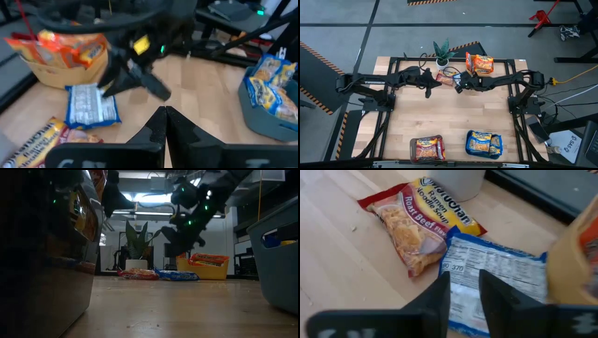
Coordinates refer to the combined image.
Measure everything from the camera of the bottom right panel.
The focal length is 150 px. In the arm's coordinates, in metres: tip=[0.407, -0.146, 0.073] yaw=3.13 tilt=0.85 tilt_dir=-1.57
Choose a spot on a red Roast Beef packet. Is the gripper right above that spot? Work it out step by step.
Red Roast Beef packet: at (419, 227)
Where the gripper would land: (460, 296)
Error right in the picture: about -0.050 m
Error up in the picture: about 0.081 m
Picture right, in the arm's axes = (cos(yaw), sin(yaw)) = (cos(3.13), sin(3.13)) = (-1.000, 0.012)
Picture up, in the arm's axes = (-sin(yaw), cos(yaw)) = (-0.012, -1.000)
Move = error right * picture right + error up * picture up = -0.050 * (-1.000, 0.012) + 0.081 * (-0.012, -1.000) = (0.049, -0.082) m
New position = tip + move = (0.407, -0.146) + (0.049, -0.082) = (0.456, -0.228) m
Length of the move = sqrt(0.049^2 + (-0.082)^2) = 0.096 m
Lined up (within 0.02 m)? 0.096 >= 0.02, so no
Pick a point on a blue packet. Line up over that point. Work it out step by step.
Blue packet: at (509, 269)
Where the gripper would land: (460, 296)
Error right in the picture: about 0.055 m
Error up in the picture: about 0.029 m
Picture right, in the arm's axes = (cos(yaw), sin(yaw)) = (cos(3.13), sin(3.13)) = (-1.000, 0.012)
Picture up, in the arm's axes = (-sin(yaw), cos(yaw)) = (-0.012, -1.000)
Move = error right * picture right + error up * picture up = 0.055 * (-1.000, 0.012) + 0.029 * (-0.012, -1.000) = (-0.055, -0.028) m
New position = tip + move = (0.407, -0.146) + (-0.055, -0.028) = (0.352, -0.174) m
Length of the move = sqrt((-0.055)^2 + (-0.028)^2) = 0.062 m
Lined up before moving (within 0.02 m)? 0.062 >= 0.02, so no
